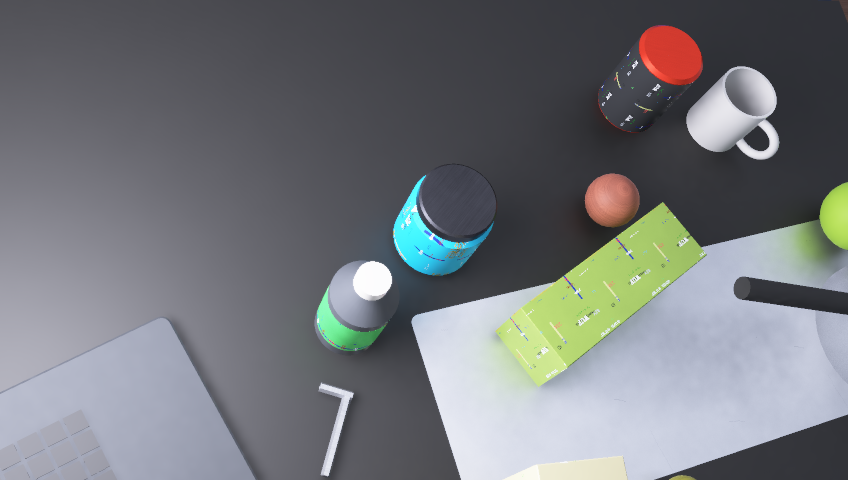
> I want to know how far the jar near (445,219) is from the camera. Use mm. A rough figure will do. Format: JSON
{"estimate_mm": 830}
> I want to know how far the bottle near (356,307) is from the camera. Use mm. A rough figure will do. Format: JSON
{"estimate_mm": 771}
> I want to know how far the point at (9,468) is from the camera. Use mm. A rough figure will do. Format: JSON
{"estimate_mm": 737}
> I want to know how far the point at (654,83) is from the camera. Use mm. A rough figure will do. Format: JSON
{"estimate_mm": 957}
> I want to know how far the box near (599,294) is from the camera. Use mm. A rough figure will do. Format: JSON
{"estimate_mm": 868}
